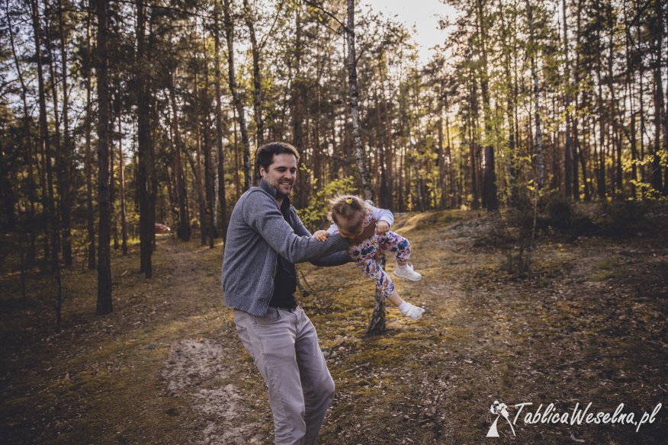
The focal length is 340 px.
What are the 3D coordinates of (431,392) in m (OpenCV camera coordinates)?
(1.21, 2.13, 4.30)

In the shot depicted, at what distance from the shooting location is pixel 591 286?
22.9 feet

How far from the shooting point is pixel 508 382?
4301 mm

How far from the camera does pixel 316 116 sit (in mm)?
18609

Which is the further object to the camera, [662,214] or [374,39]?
[662,214]

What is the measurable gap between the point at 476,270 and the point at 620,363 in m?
5.47

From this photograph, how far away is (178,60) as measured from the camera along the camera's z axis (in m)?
9.84

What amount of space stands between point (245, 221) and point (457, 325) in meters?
5.20

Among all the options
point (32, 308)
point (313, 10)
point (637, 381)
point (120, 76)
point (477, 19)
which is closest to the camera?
point (637, 381)

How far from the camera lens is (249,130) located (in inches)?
725

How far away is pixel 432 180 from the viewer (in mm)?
33312

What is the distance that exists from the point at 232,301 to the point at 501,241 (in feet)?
38.4

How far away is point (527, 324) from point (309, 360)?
15.9ft

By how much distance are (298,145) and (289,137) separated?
816 cm

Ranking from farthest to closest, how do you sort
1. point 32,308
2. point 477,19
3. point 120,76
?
point 477,19, point 32,308, point 120,76

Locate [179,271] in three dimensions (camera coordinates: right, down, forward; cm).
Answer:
(-648, 206, 1444)

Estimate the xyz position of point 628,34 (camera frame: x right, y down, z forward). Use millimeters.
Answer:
(5868, -3742, 6852)

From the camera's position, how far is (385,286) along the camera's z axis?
334cm

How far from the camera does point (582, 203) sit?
1491cm

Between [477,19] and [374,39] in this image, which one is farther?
[477,19]

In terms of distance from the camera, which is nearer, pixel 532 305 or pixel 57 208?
pixel 532 305

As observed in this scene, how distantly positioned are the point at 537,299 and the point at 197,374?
21.5ft

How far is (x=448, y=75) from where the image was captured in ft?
64.7
